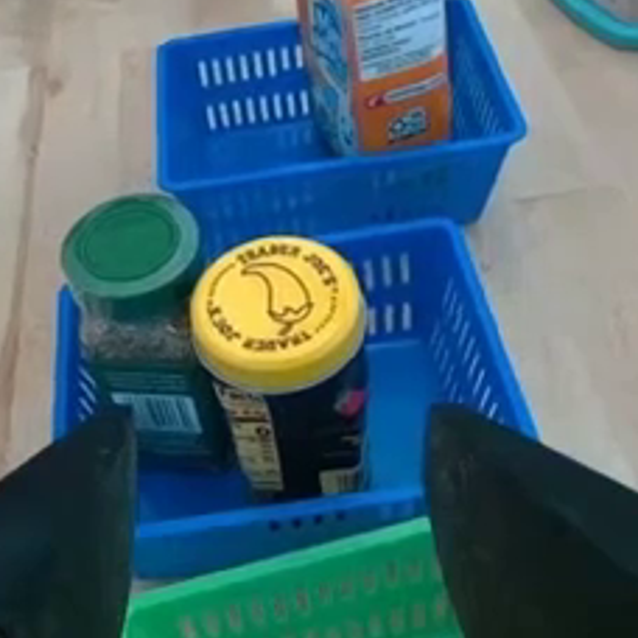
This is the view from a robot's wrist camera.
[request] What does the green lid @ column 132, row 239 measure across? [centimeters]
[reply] 4.3 centimeters wide.
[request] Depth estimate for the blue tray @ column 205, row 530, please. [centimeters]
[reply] About 27.2 centimeters from the camera.
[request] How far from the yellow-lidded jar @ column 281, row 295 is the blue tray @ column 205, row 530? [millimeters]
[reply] Looks like 75 millimeters.
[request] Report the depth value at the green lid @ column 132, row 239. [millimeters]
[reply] Roughly 286 millimeters from the viewpoint.
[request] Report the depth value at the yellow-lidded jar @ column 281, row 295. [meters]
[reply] I'd estimate 0.257 meters.
